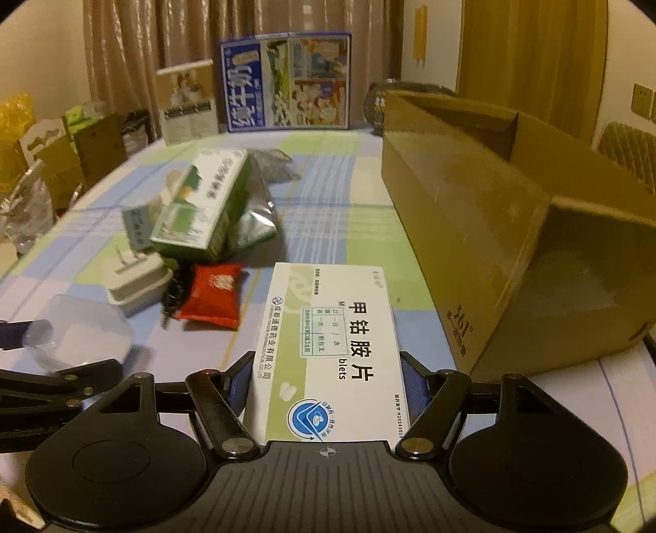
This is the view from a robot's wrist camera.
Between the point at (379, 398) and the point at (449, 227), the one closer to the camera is the point at (379, 398).
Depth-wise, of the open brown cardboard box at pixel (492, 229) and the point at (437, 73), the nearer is the open brown cardboard box at pixel (492, 229).
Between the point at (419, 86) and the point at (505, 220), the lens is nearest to the point at (505, 220).
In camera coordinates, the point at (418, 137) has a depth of 9in.
